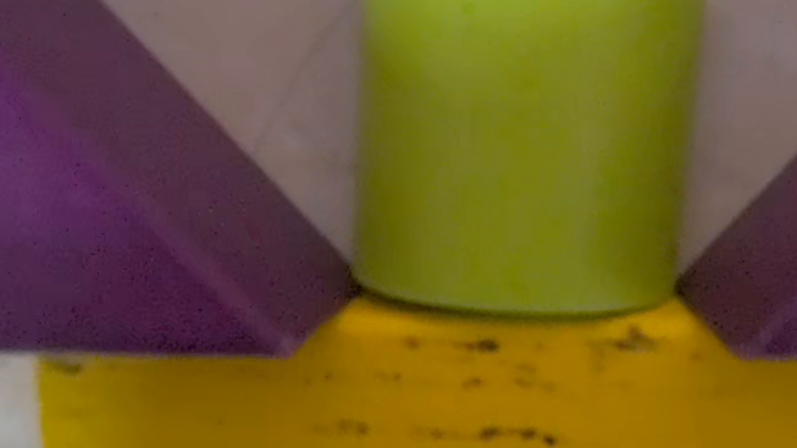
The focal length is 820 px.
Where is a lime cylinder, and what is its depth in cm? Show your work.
Pixel: (529, 57)
Edge pixels: (361, 127), (688, 139)
Apparent span = √((688 - 361)² + (139 - 127)²) = 327 px
Actual span ≈ 3.1 cm
Depth = focal length · actual span / apparent span = 820 · 3.1 / 327 = 7.8 cm
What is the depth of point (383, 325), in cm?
7.7
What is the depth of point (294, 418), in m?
0.078
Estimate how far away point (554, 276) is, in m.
0.074
